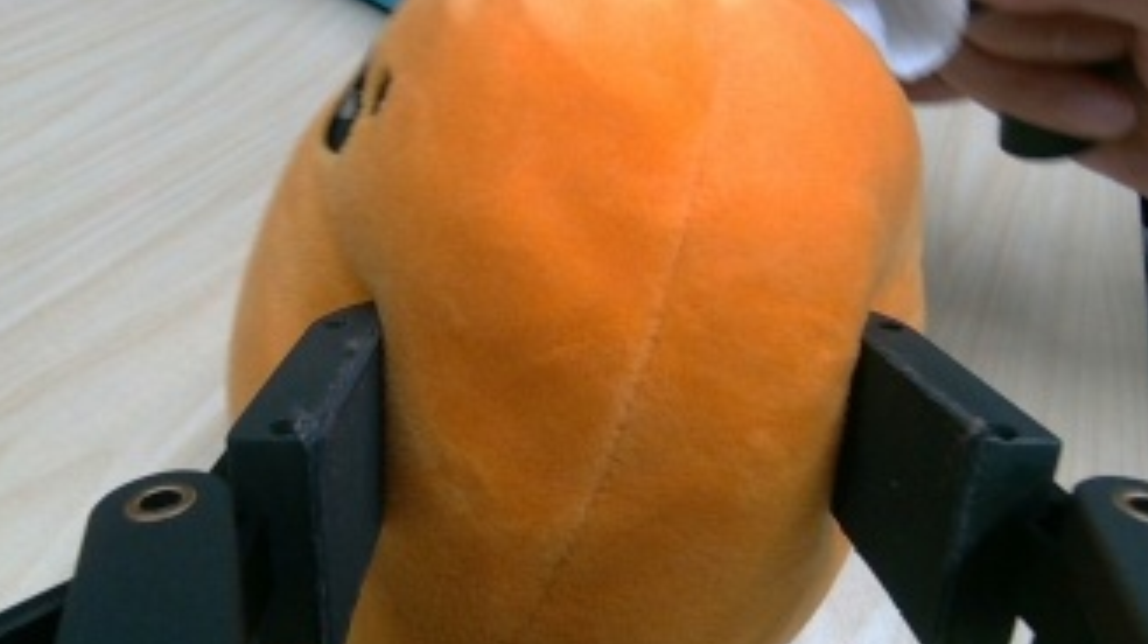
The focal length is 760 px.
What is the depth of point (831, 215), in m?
0.080
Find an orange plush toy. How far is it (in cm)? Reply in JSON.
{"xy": [603, 176], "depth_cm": 7.6}
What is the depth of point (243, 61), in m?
0.316
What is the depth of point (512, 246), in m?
0.077
